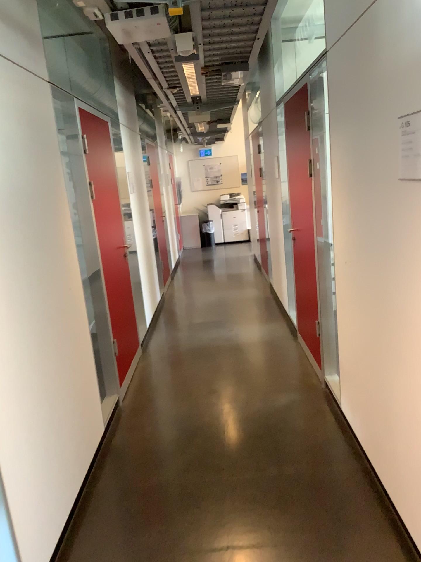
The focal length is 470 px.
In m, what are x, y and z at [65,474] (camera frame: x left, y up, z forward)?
(0.68, -0.94, 2.22)

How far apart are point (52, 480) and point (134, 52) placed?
2.36 m

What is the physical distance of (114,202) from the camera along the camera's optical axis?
3.90 meters

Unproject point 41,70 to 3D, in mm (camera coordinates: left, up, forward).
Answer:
(874, 1064, 2439)

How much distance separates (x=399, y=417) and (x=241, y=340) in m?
2.66

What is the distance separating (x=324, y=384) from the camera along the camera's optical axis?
3.34 m

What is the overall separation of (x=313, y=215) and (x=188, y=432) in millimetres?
1668

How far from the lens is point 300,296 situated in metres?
3.69

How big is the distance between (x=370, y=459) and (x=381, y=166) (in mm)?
1377

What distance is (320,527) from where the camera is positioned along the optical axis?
209 centimetres

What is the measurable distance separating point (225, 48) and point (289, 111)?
46.3 inches

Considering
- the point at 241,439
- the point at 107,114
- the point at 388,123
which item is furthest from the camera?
the point at 107,114

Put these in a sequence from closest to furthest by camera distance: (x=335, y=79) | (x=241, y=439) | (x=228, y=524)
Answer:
(x=228, y=524) < (x=335, y=79) < (x=241, y=439)

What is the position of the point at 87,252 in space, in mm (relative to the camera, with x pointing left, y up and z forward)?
(785, 144, 3020)

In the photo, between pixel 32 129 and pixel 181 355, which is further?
pixel 181 355

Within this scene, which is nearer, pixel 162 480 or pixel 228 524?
pixel 228 524

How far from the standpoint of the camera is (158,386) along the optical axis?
3.71 metres

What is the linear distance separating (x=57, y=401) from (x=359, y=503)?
1.50m

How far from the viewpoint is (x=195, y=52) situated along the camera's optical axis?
2.74 metres

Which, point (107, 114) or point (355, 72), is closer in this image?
point (355, 72)

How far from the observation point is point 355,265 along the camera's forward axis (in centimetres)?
231

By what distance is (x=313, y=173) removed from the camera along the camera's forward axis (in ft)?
10.3

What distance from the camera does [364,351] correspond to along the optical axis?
2.24 metres
